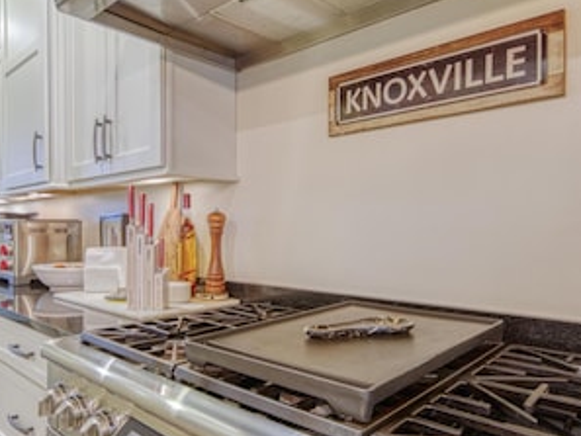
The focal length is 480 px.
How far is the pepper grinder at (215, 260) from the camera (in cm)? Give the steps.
Opposite edges: (214, 210), (215, 297)
Real span ≈ 29.5 cm
Span in pixels = √((215 − 214)² + (297 − 210)²) = 87 px
Distance = focal length × real span / span in pixels = 480 × 29.5 / 87 = 162.8 cm
